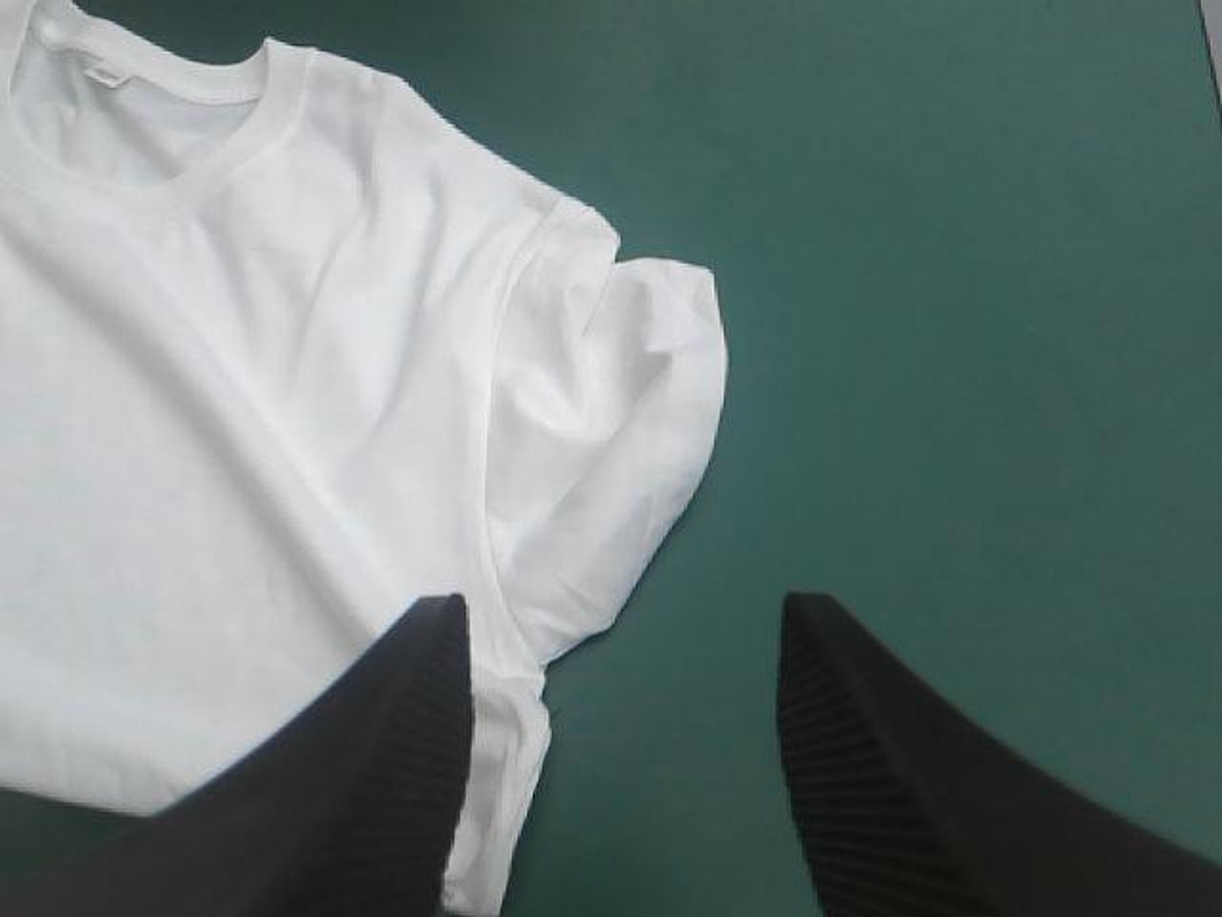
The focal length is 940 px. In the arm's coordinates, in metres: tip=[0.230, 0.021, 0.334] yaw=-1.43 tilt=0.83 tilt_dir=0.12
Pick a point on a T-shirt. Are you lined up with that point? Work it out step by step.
T-shirt: at (337, 371)
Going straight down, the gripper lands at: (588, 811)
Offset right in the picture ≈ -0.117 m
Offset up in the picture ≈ 0.179 m
Picture right, in the arm's axes = (cos(yaw), sin(yaw)) = (cos(-1.43), sin(-1.43)) = (0.140, -0.990)
Picture up, in the arm's axes = (-sin(yaw), cos(yaw)) = (0.990, 0.140)
Move = offset right * picture right + offset up * picture up = -0.117 * (0.140, -0.990) + 0.179 * (0.990, 0.140) = (0.161, 0.141) m
New position = tip + move = (0.230, 0.021) + (0.161, 0.141) = (0.391, 0.162) m
Distance to move = sqrt(0.161^2 + 0.141^2) = 0.214 m
Lined up (within 0.02 m)? 0.214 >= 0.02, so no
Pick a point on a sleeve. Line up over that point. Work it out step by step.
Sleeve: at (608, 371)
Going straight down, the gripper lands at: (588, 811)
Offset right in the picture ≈ 0.005 m
Offset up in the picture ≈ 0.182 m
Picture right, in the arm's axes = (cos(yaw), sin(yaw)) = (cos(-1.43), sin(-1.43)) = (0.140, -0.990)
Picture up, in the arm's axes = (-sin(yaw), cos(yaw)) = (0.990, 0.140)
Move = offset right * picture right + offset up * picture up = 0.005 * (0.140, -0.990) + 0.182 * (0.990, 0.140) = (0.181, 0.021) m
New position = tip + move = (0.230, 0.021) + (0.181, 0.021) = (0.411, 0.042) m
Distance to move = sqrt(0.181^2 + 0.021^2) = 0.182 m
Lined up to begin with (within 0.02 m)? 0.182 >= 0.02, so no
